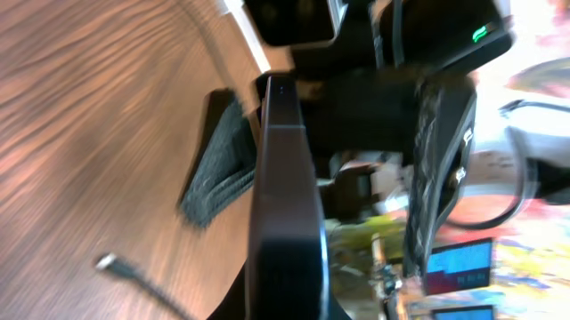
If you measured from the camera, would point (44, 131) or point (152, 197) be closer?
point (44, 131)
Check whether the distance from the camera to point (87, 107) is below 30cm. Write 1 for yes and 0 for no.
1
Which of point (374, 71) or point (100, 294) is the shorter distance from the camera?
point (374, 71)
How far is point (132, 133) from me, looking through this camera? A rough figure will do.
26cm
